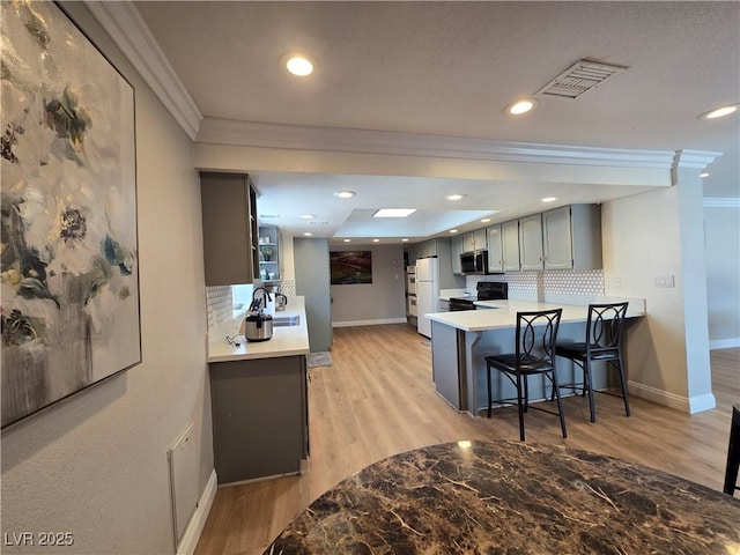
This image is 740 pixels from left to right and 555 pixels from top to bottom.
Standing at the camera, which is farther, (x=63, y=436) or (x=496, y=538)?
(x=63, y=436)

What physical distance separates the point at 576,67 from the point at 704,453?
272cm

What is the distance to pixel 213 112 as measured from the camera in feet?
5.65

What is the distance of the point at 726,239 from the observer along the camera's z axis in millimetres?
4758

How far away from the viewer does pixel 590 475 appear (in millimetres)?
809

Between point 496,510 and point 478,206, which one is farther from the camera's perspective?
point 478,206

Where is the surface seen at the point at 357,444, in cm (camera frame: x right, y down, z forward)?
(-10, 132, 243)

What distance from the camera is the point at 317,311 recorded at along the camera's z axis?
5.35 meters

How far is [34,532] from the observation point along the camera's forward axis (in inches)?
25.6

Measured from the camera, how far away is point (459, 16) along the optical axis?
3.65 feet

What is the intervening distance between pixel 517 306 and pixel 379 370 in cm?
202

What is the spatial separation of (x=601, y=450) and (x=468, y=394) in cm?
102

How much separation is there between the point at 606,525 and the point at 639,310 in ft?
10.7

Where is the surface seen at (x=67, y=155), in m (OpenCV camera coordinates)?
(-0.73, -0.30, 0.74)

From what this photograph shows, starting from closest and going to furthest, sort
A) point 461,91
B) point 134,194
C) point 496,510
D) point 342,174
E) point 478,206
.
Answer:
point 496,510 < point 134,194 < point 461,91 < point 342,174 < point 478,206

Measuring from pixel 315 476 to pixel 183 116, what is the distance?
2.29 m

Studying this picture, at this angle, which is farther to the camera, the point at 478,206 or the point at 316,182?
the point at 478,206

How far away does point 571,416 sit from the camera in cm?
279

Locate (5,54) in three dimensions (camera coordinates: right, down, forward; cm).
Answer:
(-71, -43, 60)

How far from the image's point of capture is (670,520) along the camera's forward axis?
66cm

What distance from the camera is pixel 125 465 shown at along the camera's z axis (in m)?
0.99

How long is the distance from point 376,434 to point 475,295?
3.91m

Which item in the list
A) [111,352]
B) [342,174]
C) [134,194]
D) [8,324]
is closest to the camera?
[8,324]
